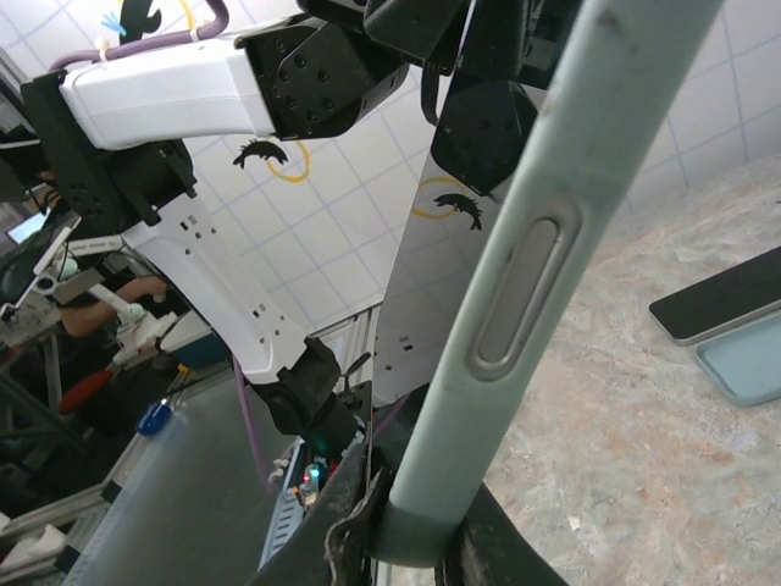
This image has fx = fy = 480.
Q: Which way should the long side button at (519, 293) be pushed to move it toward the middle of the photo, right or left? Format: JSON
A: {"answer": "left"}
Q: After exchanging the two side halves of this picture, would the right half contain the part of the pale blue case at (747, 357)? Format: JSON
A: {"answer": "no"}
